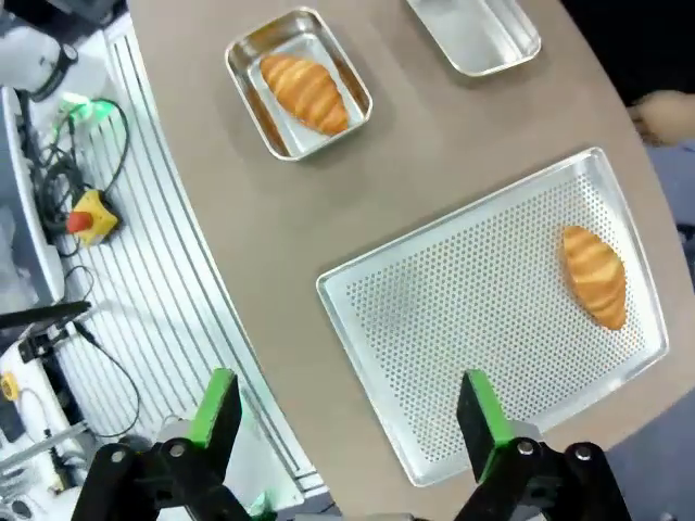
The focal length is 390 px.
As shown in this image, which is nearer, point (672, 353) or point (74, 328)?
point (672, 353)

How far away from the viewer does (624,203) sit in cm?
41.6

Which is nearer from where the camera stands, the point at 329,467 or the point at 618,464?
the point at 329,467

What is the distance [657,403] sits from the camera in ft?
1.393

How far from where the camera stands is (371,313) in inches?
18.39

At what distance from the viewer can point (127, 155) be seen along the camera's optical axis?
0.644 m

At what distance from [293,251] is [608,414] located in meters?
0.484

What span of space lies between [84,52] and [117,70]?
119mm

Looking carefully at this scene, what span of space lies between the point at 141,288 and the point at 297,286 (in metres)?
0.360

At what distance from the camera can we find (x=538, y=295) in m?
0.443

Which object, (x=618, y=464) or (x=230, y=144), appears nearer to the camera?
(x=230, y=144)

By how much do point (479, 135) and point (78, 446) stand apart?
0.936 metres

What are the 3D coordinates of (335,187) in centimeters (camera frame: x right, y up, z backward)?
(-1.6, 9.8, -46.8)

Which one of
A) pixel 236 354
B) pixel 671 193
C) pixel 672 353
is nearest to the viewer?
pixel 672 353

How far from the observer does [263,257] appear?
481mm

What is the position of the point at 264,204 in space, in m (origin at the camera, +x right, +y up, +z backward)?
(-0.105, 0.079, -0.479)

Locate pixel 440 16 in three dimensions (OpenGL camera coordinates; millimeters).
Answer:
(123, 336, -441)

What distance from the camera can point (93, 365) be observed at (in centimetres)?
67.3

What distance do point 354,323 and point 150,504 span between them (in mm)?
392

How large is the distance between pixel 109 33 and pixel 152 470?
0.928m

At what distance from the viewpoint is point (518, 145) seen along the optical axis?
1.445 ft

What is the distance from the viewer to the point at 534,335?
0.445 m

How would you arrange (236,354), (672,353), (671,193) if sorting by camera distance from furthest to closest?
1. (671,193)
2. (236,354)
3. (672,353)
